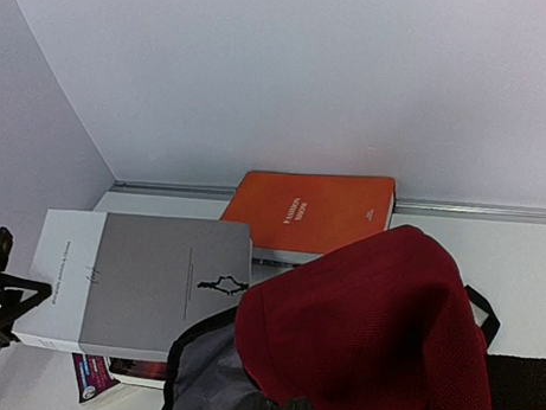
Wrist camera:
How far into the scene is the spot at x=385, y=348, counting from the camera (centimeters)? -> 13.8 centimetres
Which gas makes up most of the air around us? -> Nitrogen makes up most of the air around us.
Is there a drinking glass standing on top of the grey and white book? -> No, there is no drinking glass on top of that book.
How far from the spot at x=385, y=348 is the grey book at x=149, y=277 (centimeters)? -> 37.6 centimetres
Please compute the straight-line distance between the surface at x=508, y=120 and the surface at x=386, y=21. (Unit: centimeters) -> 21.7 centimetres
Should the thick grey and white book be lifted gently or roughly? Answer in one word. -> Gently
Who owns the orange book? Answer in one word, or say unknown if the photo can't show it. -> Unknown
